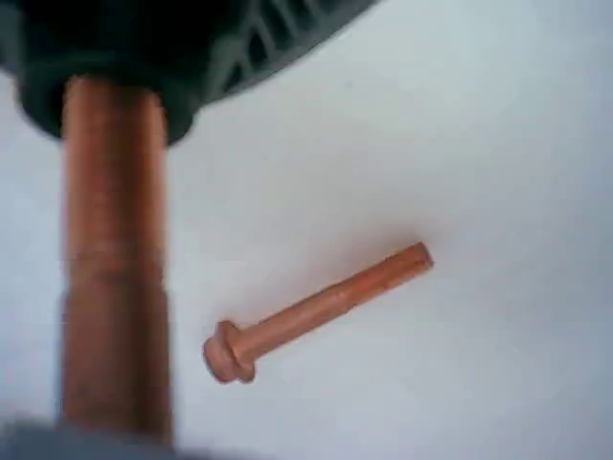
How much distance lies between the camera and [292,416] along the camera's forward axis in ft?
0.642

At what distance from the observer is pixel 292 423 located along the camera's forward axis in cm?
19.4

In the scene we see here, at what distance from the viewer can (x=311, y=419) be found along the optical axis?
195mm

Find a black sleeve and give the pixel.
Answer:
(58,91)

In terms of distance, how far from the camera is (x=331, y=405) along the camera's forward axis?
199mm

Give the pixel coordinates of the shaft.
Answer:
(113, 260)

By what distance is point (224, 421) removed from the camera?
194 millimetres

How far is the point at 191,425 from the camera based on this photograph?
0.634 feet

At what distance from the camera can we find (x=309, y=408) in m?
0.198

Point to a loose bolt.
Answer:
(316, 310)
